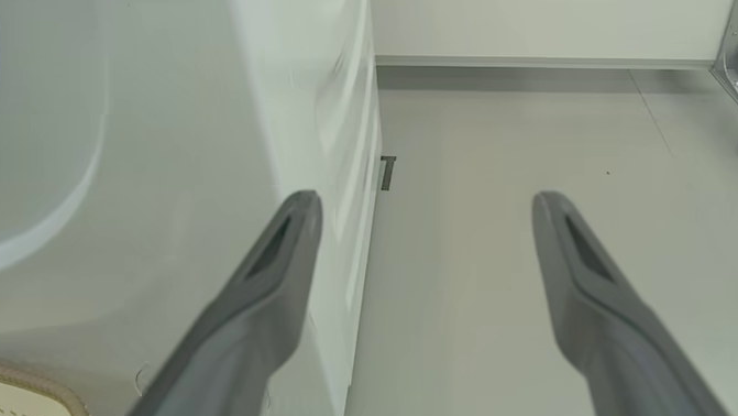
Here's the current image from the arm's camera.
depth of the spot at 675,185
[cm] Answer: Approximately 75.9 cm.
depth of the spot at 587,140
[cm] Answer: Approximately 86.1 cm.
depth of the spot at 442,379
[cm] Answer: Approximately 56.4 cm.
